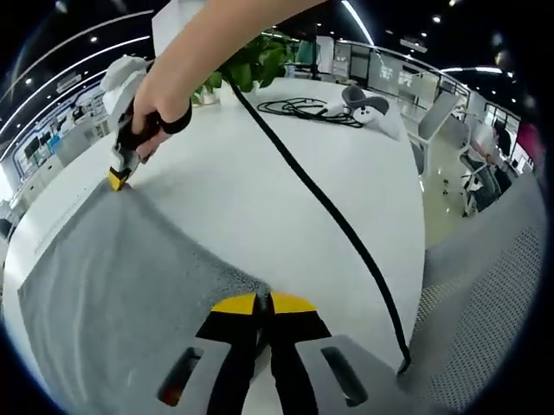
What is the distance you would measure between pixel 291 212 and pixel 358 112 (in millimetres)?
393

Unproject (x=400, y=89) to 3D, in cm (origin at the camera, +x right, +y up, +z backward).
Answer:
(373.9, 350.9, -339.0)

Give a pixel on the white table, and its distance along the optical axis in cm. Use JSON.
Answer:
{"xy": [260, 189], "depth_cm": 22.2}

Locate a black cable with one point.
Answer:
(328, 207)

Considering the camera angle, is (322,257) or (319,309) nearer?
(319,309)

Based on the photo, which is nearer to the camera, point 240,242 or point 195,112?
point 240,242

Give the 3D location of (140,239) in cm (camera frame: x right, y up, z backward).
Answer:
(-14.0, -3.0, -15.9)

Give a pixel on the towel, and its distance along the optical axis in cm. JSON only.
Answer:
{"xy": [130, 277], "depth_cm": 12.8}

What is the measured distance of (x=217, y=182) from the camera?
23.5cm

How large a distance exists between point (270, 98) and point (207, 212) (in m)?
0.606

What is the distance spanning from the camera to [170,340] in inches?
3.78

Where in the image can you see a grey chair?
(484,293)

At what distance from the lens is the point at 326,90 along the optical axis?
840 mm

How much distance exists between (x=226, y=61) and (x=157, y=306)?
58.5 cm

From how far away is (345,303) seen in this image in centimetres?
12.6

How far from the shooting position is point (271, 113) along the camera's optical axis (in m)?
0.451

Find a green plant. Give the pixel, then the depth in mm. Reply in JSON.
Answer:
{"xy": [255, 60], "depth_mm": 384}

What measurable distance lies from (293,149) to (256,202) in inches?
5.54

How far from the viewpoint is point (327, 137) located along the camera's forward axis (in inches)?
13.34

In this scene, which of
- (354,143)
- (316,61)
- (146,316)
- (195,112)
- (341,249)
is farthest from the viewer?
(316,61)

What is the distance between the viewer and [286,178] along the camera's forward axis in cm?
23.7

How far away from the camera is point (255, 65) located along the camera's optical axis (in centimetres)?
39.1
